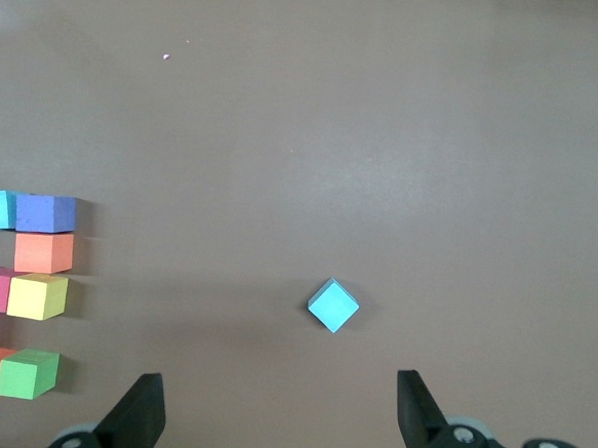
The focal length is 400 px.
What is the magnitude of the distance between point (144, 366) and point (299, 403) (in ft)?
0.932

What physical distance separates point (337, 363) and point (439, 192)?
0.350 metres

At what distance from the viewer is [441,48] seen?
0.682 metres

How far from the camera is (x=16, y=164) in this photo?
2.311 feet

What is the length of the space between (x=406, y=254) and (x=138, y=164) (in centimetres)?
49.3

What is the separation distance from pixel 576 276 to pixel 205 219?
26.08 inches

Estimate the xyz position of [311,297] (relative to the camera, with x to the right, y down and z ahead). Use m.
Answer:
(0.022, 0.130, 0.696)

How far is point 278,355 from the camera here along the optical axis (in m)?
0.699

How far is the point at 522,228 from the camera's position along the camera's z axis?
2.245 ft

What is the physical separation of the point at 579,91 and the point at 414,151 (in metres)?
0.304

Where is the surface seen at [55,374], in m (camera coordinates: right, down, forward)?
(-0.434, 0.269, 0.707)

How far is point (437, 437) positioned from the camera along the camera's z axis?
0.106m

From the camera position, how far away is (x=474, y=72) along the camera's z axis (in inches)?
26.83

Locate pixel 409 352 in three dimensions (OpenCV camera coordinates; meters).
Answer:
(0.197, 0.227, 0.693)

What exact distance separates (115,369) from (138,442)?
26.40 inches

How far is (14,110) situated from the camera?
0.703 meters

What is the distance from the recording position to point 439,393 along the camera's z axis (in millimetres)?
693

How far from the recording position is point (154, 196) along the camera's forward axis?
0.699 meters
